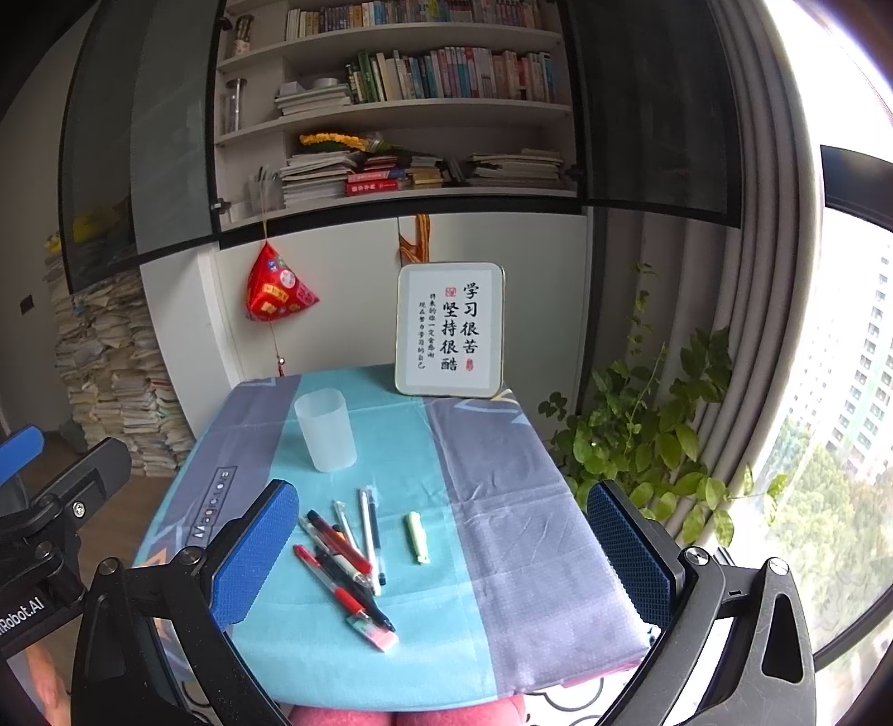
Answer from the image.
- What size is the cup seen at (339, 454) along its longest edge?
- close to 0.112 m
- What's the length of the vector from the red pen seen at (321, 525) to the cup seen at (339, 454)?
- Roughly 0.115 m in a straight line.
